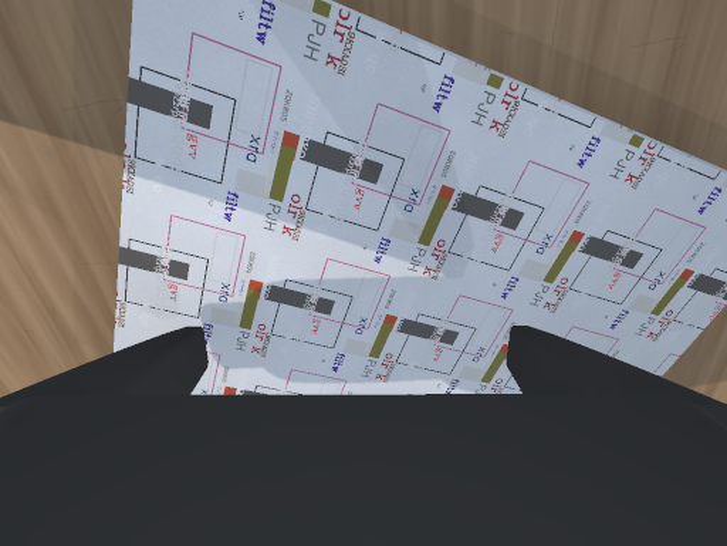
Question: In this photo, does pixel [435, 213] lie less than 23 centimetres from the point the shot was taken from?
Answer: yep

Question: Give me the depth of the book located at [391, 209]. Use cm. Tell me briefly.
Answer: Close to 12 centimetres.

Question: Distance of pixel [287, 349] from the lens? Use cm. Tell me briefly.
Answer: 14 centimetres.

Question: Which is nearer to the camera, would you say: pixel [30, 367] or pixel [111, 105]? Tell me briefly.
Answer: That would be pixel [111, 105].

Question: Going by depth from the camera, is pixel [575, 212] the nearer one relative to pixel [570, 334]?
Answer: yep

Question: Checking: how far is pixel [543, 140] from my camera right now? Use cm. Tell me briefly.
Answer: I'd say 11 centimetres.

